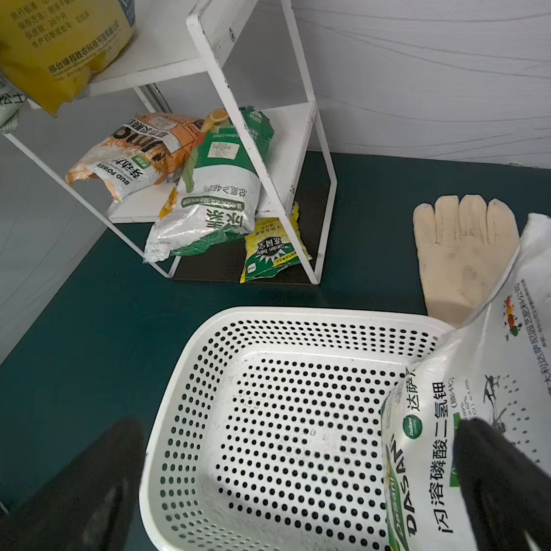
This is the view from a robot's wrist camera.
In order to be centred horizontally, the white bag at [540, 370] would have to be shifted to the left.
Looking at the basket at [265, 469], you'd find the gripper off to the right in this shot.
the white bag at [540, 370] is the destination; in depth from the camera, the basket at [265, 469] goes closer
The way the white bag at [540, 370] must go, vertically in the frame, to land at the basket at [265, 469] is down.
